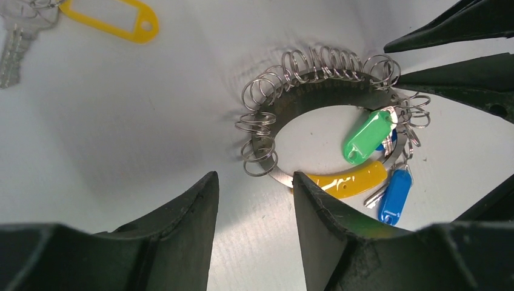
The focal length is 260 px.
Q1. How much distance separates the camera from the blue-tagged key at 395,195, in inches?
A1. 8.2 in.

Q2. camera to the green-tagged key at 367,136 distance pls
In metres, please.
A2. 0.196 m.

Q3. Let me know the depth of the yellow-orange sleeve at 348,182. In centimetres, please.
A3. 19.3 cm.

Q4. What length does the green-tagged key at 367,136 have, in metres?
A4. 0.053 m.

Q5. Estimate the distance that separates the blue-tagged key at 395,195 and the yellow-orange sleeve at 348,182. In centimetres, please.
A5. 4.8 cm.

